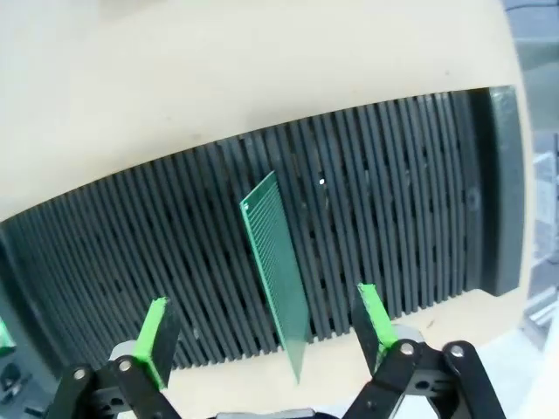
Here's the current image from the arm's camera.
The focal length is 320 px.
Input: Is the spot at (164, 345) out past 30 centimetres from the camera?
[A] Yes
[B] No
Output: B
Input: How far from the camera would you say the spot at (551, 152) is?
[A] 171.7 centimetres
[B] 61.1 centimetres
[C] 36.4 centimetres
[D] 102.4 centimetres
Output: D
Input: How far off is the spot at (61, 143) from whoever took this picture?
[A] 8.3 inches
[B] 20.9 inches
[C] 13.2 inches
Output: A
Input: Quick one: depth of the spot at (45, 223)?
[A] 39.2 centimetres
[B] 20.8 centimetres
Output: B
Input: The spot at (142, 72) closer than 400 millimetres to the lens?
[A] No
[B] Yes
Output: B
